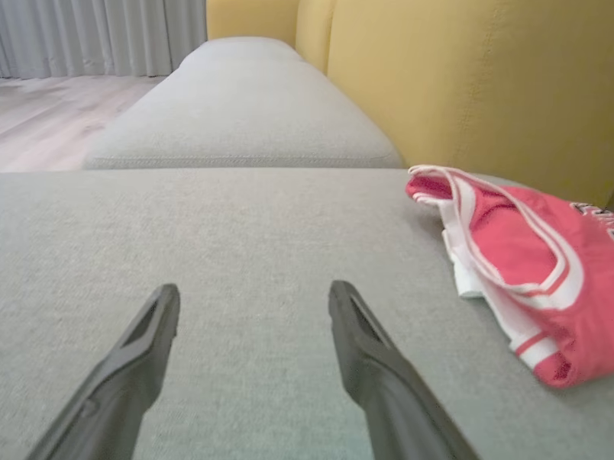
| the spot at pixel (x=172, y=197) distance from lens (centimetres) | 34.7 |
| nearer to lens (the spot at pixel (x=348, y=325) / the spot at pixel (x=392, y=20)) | spot at pixel (x=348, y=325) |
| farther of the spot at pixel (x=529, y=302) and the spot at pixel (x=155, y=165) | spot at pixel (x=155, y=165) |
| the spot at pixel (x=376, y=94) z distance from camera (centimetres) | 92.3 |
